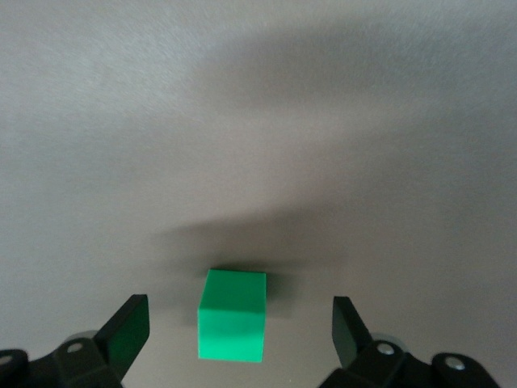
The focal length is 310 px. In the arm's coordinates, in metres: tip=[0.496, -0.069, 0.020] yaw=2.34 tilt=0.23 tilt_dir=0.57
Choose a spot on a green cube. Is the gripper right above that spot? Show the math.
Green cube: pixel (232, 306)
Going straight down, the gripper lands at: (241, 315)
Offset right in the picture ≈ -0.003 m
Offset up in the picture ≈ 0.013 m
Picture right, in the arm's axes = (cos(yaw), sin(yaw)) = (cos(2.34), sin(2.34)) = (-0.696, 0.718)
Picture up, in the arm's axes = (-sin(yaw), cos(yaw)) = (-0.718, -0.696)
Move = offset right · picture right + offset up · picture up = -0.003 · (-0.696, 0.718) + 0.013 · (-0.718, -0.696) = (-0.007, -0.011) m
New position = tip + move = (0.496, -0.069) + (-0.007, -0.011) = (0.489, -0.080) m
Distance to move = √((-0.007)² + (-0.011)²) = 0.013 m
Lined up (within 0.02 m)? 0.013 < 0.02, so yes
